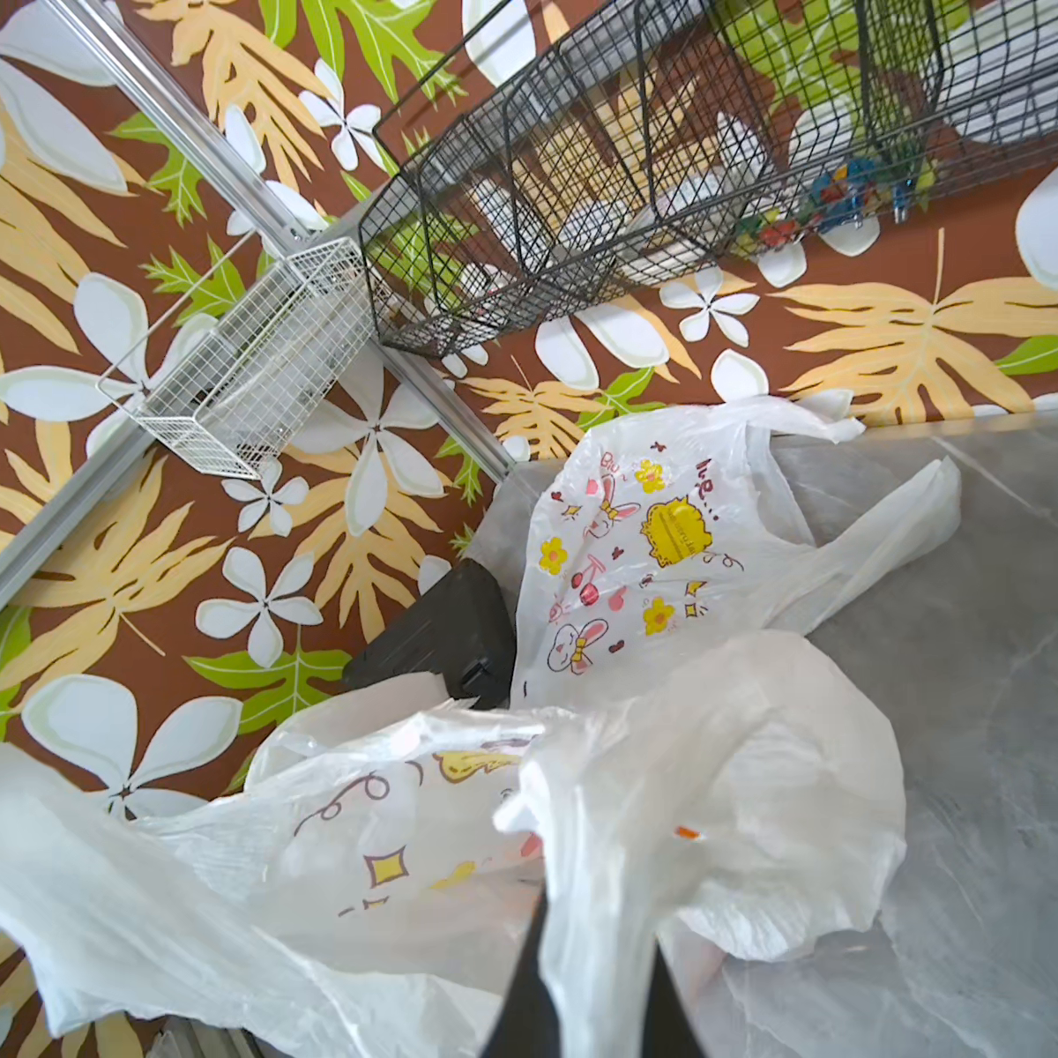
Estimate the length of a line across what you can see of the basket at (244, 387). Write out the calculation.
Real size: about 26.1 cm
Opposite edges: (158, 439), (368, 305)
Size in pixels = sqrt((368 - 158)^2 + (439 - 305)^2) = 249 px
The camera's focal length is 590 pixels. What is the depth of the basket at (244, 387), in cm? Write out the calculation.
Distance = focal length * real size / size in pixels = 590 * 26.1 / 249 = 61.8 cm
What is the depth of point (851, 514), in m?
0.539
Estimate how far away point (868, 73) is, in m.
0.346
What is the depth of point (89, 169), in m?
0.625
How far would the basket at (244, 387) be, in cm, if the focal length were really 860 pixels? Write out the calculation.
Distance = focal length * real size / size in pixels = 860 * 26.1 / 249 = 90.1 cm
